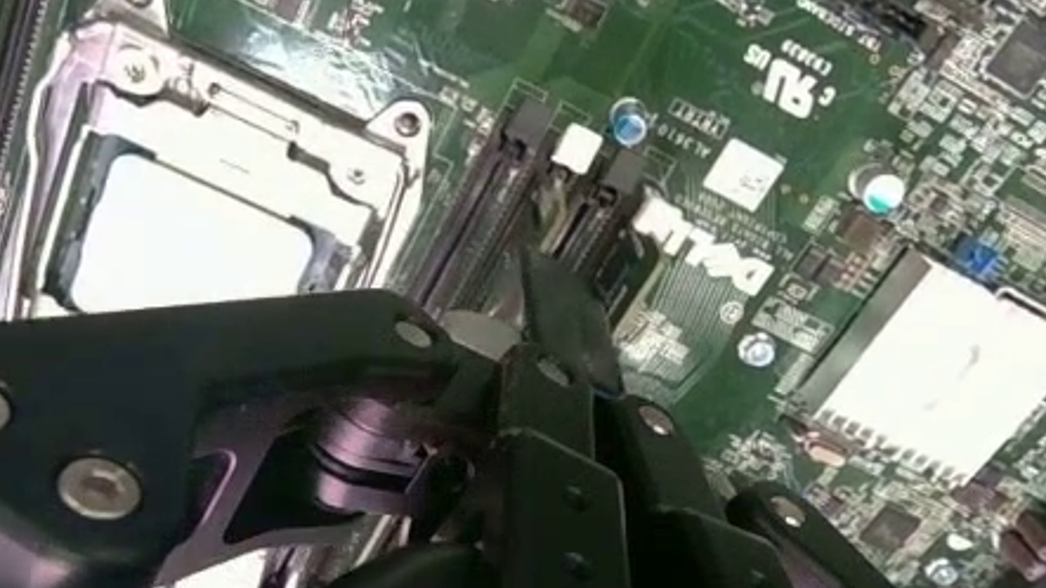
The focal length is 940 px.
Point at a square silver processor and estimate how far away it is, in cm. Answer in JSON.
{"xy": [943, 364], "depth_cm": 20.4}
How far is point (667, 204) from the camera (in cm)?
17.5
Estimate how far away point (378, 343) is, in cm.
11.2
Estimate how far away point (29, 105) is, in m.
0.184
